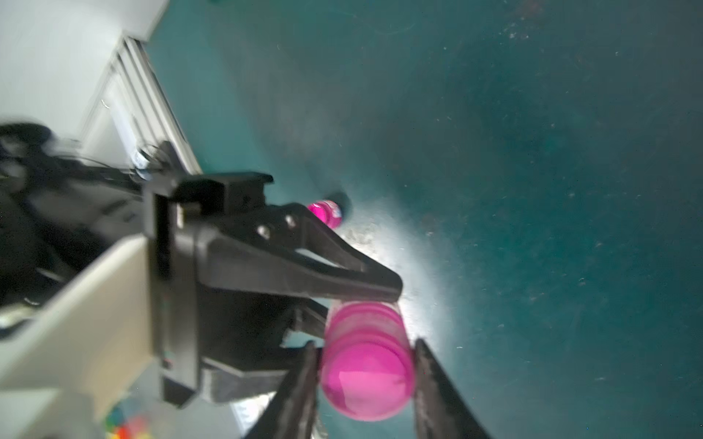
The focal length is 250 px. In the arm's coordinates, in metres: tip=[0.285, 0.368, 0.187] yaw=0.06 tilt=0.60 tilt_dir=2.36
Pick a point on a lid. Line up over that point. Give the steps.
Lid: at (367, 365)
Spot straight below the gripper: (359, 354)
Error right in the picture: about 0.006 m
Error up in the picture: about 0.002 m
Picture right, in the arm's axes = (cos(yaw), sin(yaw)) = (cos(0.06), sin(0.06)) = (0.998, 0.060)
Picture up, in the arm's axes = (-sin(yaw), cos(yaw)) = (-0.060, 0.998)
Move = error right * picture right + error up * picture up = 0.006 * (0.998, 0.060) + 0.002 * (-0.060, 0.998) = (0.006, 0.002) m
Goal = tip + move = (0.285, 0.368) + (0.006, 0.002) = (0.291, 0.370) m
Length of the move = sqrt(0.006^2 + 0.002^2) = 0.006 m
Lined up before the move (within 0.02 m)? 0.006 < 0.02, so yes
